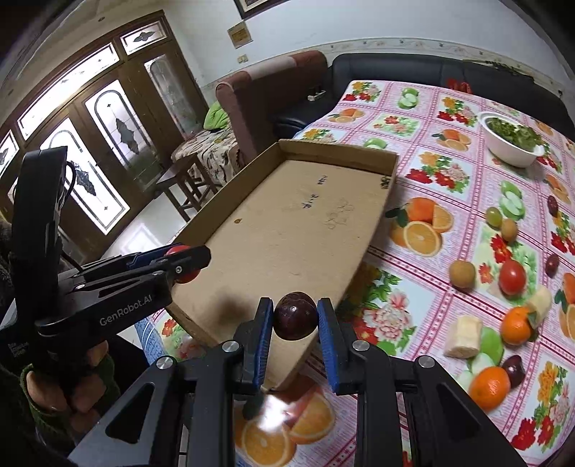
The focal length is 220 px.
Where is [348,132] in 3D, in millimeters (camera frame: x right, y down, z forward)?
(107, -227, 384)

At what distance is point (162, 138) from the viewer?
7.716ft

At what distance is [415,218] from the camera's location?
226 millimetres

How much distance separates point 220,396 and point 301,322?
0.07 m

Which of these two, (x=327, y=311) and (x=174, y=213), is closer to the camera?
(x=327, y=311)

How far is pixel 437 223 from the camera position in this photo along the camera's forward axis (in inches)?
8.36

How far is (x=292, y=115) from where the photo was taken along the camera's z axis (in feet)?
4.05

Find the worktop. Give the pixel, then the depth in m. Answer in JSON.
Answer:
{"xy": [431, 119], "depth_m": 0.344}

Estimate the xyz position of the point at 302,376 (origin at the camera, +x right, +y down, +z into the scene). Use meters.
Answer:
(0.007, 0.105, 0.159)

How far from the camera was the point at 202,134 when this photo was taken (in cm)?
225.4

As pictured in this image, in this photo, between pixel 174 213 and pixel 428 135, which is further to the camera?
pixel 174 213

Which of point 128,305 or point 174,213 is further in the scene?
point 174,213

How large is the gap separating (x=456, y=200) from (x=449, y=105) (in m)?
0.31

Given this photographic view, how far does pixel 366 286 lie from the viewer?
0.20 metres

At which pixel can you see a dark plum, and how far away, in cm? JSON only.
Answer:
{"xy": [295, 320], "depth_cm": 11.4}

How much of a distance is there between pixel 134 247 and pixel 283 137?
1.94 m

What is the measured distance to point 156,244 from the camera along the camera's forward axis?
184.5 centimetres

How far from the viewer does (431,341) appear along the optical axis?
5.72 inches

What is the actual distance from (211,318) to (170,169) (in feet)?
6.11
